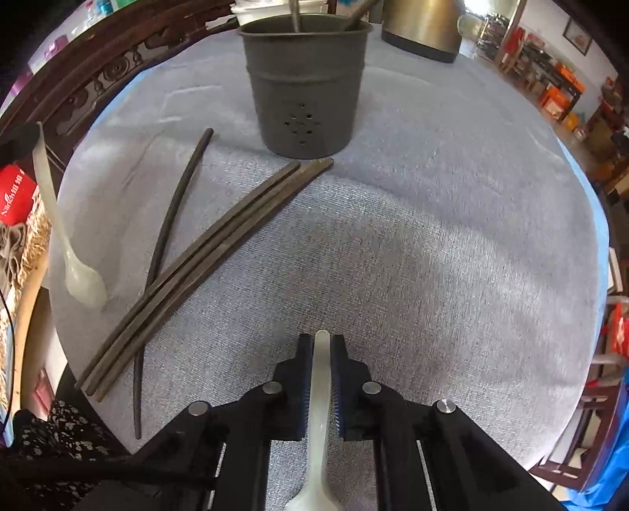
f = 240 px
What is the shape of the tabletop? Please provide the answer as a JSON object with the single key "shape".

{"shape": "round"}

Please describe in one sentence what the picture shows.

A black gripper holds a white utensil over a table covered with a grey cloth, on which lie several chopsticks, another white utensil and a grey utensil holder, with wooden chairs around the table.

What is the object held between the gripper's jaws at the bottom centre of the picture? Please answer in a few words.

A white utensil handle

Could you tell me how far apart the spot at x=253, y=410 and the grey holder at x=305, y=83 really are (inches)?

Straight line: 6.3 in.

